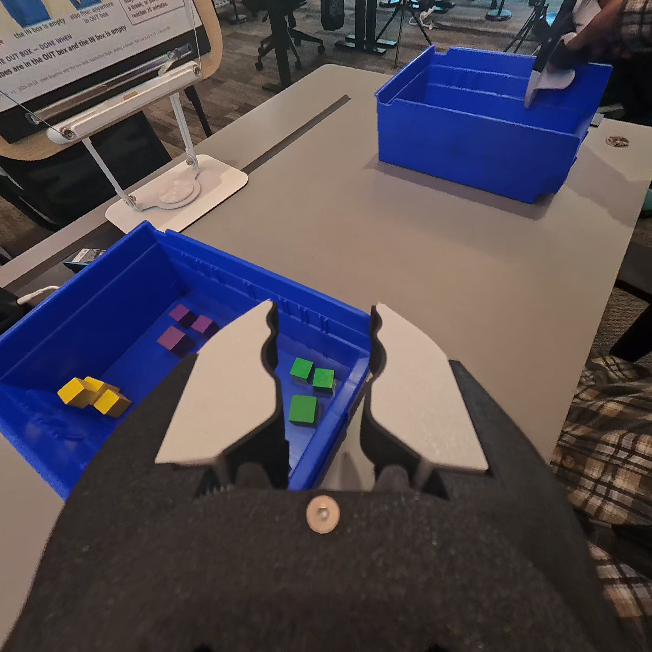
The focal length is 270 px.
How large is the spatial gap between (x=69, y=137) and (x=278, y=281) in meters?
0.314

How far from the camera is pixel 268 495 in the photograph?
52 mm

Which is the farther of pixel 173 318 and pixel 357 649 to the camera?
pixel 173 318

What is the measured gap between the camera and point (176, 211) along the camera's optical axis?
47.2 cm

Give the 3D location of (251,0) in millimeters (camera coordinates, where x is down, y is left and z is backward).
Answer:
(-2649, 603, -2224)

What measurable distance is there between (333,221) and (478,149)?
22.9 cm

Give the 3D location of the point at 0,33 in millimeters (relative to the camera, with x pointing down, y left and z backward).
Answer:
(-278, 309, -259)

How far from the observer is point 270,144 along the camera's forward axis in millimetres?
562

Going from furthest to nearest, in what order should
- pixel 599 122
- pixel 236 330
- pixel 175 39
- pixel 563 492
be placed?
pixel 599 122 → pixel 175 39 → pixel 236 330 → pixel 563 492

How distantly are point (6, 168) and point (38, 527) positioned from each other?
1.114 meters

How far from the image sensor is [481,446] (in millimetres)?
66

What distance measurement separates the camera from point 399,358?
0.092m

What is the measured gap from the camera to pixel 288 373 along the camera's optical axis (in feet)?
1.030

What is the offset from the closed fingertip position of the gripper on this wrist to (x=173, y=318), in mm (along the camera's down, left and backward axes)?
(0, 187, -193)

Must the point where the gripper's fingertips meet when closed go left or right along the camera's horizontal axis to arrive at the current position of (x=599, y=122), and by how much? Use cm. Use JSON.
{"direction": "right", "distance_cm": 50.9}

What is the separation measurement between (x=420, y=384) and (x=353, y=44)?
378.2 centimetres

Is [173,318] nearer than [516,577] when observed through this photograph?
No

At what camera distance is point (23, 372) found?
26.4 cm

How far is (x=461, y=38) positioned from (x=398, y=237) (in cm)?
360.5

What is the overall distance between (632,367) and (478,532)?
0.498 metres

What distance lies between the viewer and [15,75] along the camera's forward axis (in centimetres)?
27.5

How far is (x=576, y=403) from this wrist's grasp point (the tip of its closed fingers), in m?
0.363

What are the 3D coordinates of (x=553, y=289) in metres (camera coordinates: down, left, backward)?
(-0.046, -0.284, -0.342)

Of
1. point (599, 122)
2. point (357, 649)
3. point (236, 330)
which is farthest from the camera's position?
point (599, 122)

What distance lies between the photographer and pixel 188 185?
49.5 cm

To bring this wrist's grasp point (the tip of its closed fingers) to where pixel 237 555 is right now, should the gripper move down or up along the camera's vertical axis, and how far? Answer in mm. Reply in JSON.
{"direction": "down", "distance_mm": 47}
